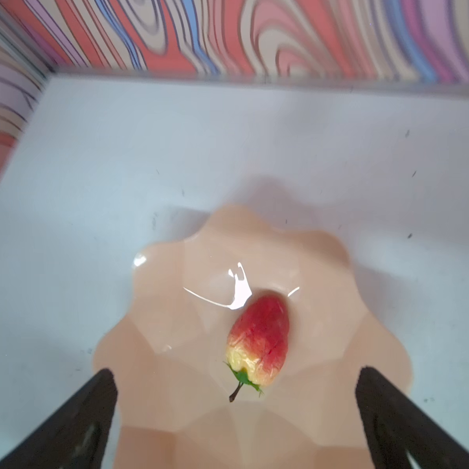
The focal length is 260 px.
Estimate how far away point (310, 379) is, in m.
0.241
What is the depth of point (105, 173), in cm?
38.8
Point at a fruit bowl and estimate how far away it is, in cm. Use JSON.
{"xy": [196, 278], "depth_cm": 29.2}
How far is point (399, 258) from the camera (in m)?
0.268
